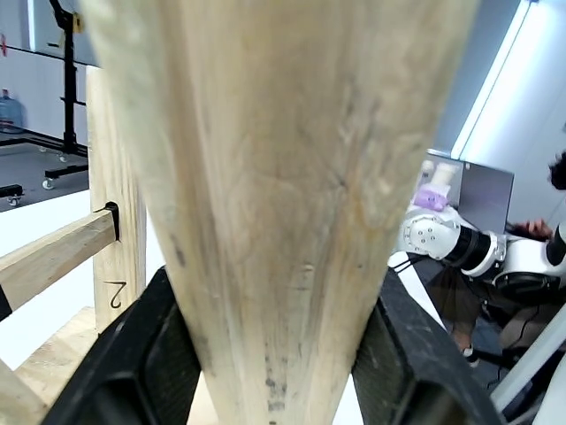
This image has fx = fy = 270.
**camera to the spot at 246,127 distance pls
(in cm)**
4.0 cm.

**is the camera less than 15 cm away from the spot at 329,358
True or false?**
True.

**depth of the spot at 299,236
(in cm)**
5.1 cm.

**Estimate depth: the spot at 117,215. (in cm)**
19.5 cm.

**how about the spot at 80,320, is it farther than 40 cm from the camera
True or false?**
False.

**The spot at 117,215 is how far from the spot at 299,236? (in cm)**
19.0 cm.

